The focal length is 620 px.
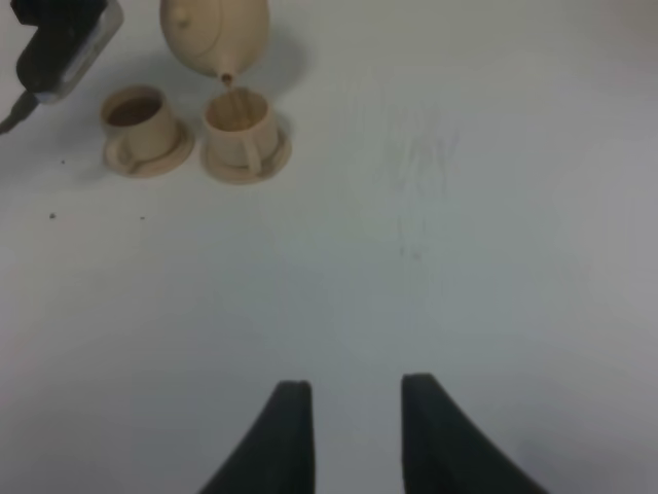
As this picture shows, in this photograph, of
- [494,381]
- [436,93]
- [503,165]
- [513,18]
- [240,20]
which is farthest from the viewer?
[513,18]

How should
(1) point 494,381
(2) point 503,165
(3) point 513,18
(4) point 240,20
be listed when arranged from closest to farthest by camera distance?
(1) point 494,381, (4) point 240,20, (2) point 503,165, (3) point 513,18

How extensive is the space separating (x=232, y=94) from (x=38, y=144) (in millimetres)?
186

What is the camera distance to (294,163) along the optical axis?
532 millimetres

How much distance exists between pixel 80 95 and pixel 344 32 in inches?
10.50

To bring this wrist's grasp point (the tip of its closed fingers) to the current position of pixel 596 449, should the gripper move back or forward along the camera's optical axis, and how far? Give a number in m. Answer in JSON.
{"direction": "back", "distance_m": 0.020}

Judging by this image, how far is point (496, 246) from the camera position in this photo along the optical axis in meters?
0.470

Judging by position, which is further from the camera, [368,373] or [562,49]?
[562,49]

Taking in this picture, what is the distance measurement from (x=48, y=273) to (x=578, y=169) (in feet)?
1.387

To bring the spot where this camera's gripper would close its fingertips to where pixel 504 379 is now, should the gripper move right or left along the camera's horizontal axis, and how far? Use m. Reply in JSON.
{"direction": "right", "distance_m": 0.109}

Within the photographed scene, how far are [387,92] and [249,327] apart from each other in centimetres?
27.3

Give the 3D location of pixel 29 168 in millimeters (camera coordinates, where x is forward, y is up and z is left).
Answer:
(541, 68, 258)

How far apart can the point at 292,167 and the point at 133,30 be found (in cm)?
27.0

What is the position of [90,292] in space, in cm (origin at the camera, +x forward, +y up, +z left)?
(45.9, -3.3, 17.5)

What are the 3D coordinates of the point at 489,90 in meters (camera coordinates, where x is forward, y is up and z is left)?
(0.582, 0.146, -0.146)

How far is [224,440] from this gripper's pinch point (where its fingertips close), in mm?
289

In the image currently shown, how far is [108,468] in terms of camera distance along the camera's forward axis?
0.094 m

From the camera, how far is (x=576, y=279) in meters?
0.450

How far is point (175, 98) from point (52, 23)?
0.551ft

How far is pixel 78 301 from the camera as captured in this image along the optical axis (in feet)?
1.492

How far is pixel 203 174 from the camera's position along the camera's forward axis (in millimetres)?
528

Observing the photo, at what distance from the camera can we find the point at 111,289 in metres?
0.460

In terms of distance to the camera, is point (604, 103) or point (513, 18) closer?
point (604, 103)

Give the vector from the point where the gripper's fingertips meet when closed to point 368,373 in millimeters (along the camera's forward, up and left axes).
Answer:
(291, -52, -22)

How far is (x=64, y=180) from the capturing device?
0.530 m

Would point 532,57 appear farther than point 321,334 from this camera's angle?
Yes

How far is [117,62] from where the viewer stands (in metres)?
0.628
